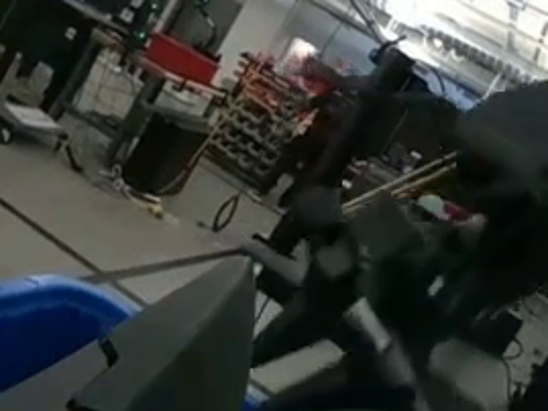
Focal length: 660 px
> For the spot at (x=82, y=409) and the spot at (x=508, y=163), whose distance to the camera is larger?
The spot at (x=508, y=163)
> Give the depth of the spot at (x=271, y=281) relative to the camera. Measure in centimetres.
About 101.8 centimeters
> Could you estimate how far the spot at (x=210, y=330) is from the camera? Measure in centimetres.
About 8.3 centimeters
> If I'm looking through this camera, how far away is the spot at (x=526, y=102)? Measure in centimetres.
About 36.1 centimeters
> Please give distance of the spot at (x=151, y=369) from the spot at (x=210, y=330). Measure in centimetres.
About 1.4 centimeters
